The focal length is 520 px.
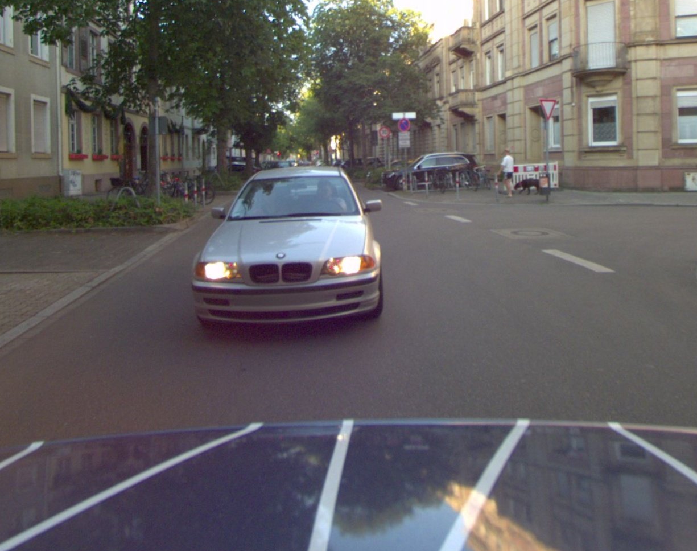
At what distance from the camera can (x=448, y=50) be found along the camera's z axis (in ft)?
108

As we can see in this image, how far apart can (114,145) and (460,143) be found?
2044cm

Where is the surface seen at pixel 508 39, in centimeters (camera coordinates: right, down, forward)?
(781, -1126, 2325)

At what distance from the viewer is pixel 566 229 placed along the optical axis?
11171 millimetres

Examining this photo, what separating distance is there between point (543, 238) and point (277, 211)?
5.90 meters

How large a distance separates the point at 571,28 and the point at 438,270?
15448mm

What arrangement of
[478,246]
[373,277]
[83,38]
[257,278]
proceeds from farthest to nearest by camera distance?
1. [83,38]
2. [478,246]
3. [373,277]
4. [257,278]

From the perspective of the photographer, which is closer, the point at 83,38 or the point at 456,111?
the point at 83,38

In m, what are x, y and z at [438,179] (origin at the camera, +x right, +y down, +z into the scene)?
(3.73, -3.95, 20.93)

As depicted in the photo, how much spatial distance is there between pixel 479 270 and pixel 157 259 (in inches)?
217

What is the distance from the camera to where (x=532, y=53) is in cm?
2166

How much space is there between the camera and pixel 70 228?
37.9 feet

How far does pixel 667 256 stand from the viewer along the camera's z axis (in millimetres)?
8208

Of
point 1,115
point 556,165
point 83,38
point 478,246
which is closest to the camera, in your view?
point 478,246

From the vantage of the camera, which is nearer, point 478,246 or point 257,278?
point 257,278

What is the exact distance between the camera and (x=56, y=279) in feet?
25.5

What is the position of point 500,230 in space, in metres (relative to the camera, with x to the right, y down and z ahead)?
(3.23, -0.98, 11.01)

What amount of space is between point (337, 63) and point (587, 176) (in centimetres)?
2169

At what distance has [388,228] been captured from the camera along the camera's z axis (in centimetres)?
1168

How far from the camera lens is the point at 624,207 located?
50.9 ft

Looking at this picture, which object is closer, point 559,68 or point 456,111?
point 559,68

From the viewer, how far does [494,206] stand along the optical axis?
17.0 metres

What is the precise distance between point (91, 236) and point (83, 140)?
43.8 feet
